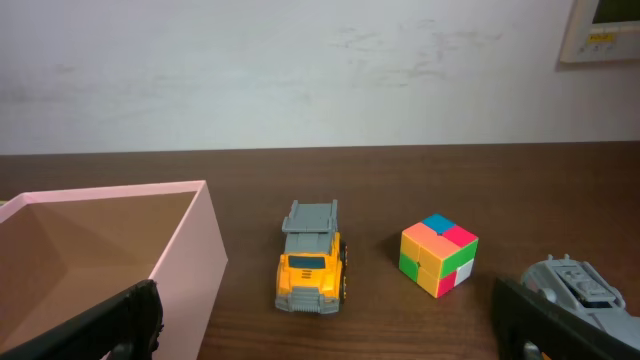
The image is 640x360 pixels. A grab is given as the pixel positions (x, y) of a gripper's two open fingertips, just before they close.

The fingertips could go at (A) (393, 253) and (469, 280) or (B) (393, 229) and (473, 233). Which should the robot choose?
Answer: A

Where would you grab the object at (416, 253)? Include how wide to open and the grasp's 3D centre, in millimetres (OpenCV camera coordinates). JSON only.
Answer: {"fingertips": [[392, 247], [484, 272]], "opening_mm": 88, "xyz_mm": [116, 79, 318]}

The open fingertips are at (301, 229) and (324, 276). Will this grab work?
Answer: No

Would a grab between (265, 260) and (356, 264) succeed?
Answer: Yes

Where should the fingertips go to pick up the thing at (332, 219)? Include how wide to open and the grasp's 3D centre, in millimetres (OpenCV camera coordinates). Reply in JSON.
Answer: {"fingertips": [[275, 248], [349, 253]], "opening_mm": 72, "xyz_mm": [-5, 69, 310]}

